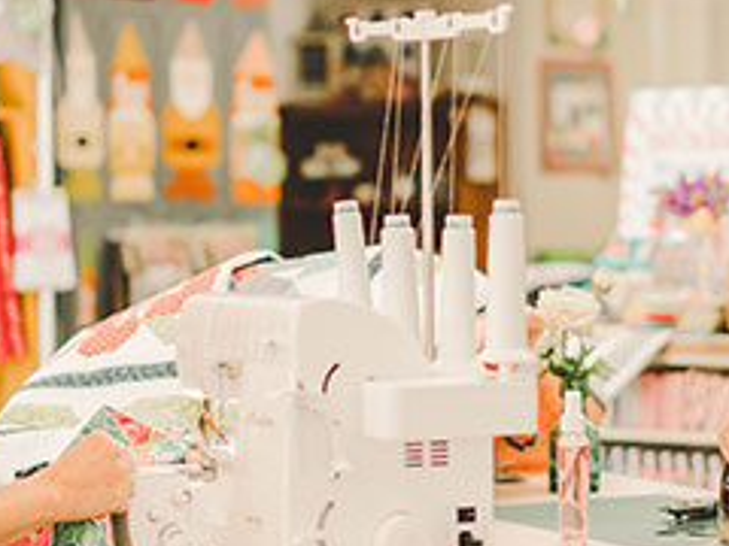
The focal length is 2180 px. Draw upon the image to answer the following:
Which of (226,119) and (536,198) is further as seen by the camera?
(536,198)

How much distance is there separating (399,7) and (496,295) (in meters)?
6.65

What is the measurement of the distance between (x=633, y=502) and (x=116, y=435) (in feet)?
2.87

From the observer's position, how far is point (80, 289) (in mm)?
6814

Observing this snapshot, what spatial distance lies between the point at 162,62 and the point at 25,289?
43.8 inches

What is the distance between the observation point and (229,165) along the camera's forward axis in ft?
23.8

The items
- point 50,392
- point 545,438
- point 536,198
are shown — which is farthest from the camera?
point 536,198

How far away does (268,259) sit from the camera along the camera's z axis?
329 centimetres

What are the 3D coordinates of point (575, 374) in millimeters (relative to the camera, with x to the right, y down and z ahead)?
(302, 146, 3109)

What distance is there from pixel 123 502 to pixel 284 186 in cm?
642

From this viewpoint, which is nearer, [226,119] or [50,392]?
[50,392]

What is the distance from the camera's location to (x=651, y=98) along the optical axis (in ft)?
20.5

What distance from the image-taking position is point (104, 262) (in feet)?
22.6

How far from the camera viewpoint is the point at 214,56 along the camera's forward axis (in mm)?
7149

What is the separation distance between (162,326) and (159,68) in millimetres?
4170

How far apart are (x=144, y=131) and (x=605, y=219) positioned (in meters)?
2.85

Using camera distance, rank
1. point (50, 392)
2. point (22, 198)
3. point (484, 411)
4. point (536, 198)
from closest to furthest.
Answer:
1. point (484, 411)
2. point (50, 392)
3. point (22, 198)
4. point (536, 198)

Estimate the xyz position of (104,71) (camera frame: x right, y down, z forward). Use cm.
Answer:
(-81, -63, 686)

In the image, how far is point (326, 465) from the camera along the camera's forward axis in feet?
7.44

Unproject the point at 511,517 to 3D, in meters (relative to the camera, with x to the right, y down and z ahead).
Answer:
(0.20, 0.34, 3.01)

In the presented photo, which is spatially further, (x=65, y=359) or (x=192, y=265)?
(x=192, y=265)

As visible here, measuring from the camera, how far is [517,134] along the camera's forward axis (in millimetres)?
8917

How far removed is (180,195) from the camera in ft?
23.3
